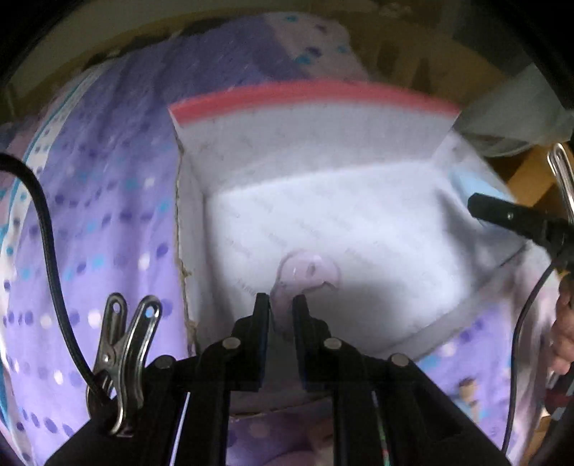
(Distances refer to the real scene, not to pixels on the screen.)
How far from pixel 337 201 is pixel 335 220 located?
0.020 metres

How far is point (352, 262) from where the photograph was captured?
0.151 metres

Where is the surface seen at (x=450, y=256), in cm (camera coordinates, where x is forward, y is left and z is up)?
(15.4, -15.6, -0.9)

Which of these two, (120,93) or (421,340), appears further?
(120,93)

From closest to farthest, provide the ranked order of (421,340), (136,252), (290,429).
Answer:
(290,429) < (421,340) < (136,252)

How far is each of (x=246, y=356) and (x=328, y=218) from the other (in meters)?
0.125

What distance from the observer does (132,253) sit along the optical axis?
0.142 meters

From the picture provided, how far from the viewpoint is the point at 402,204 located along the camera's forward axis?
0.182m

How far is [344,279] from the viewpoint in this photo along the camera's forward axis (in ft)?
0.476

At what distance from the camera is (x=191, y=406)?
48 mm

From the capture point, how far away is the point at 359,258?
15.3 centimetres

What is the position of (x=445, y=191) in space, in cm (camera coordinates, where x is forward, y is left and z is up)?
(19.3, -19.1, 6.2)

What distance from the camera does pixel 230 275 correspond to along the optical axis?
143mm

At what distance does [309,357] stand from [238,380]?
0.027m

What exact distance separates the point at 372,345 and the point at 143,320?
0.131m

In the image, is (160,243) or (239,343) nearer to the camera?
(239,343)

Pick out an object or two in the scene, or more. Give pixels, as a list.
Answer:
- white box (312, 143)

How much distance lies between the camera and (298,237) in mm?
159
